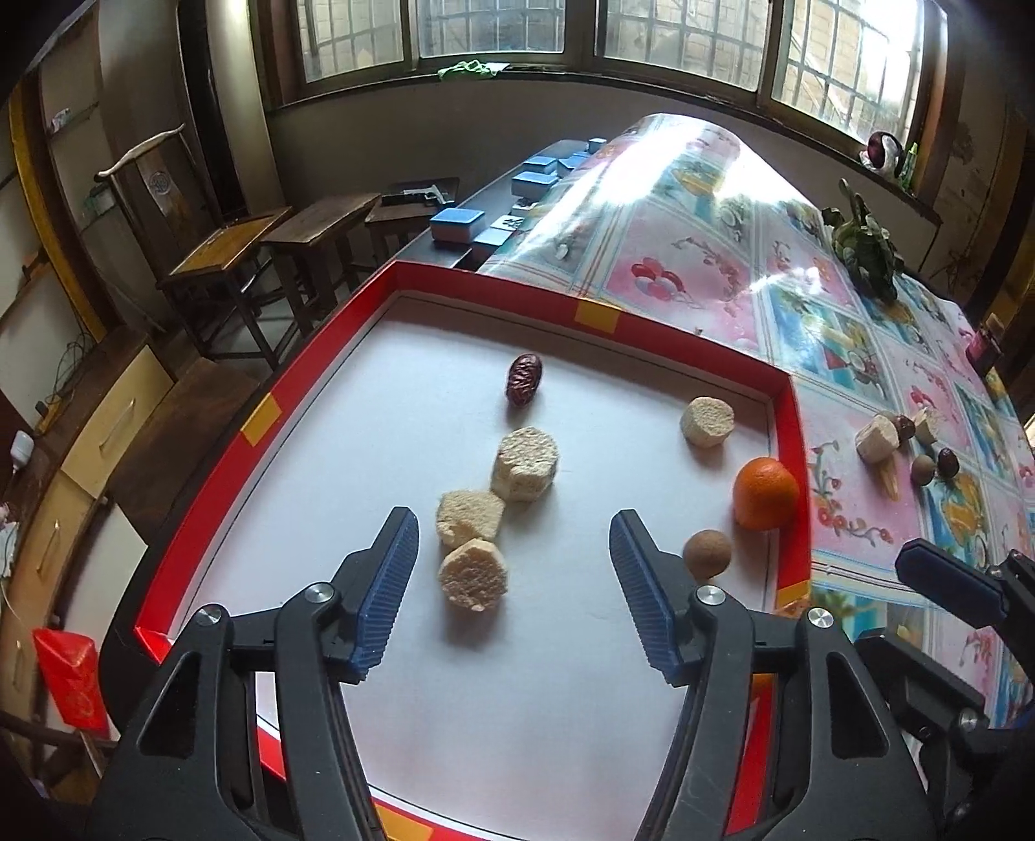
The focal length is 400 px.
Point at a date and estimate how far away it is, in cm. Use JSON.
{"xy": [526, 369], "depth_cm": 19.6}
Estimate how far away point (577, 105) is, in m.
0.940
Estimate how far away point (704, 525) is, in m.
0.167
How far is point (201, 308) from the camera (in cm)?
104.0
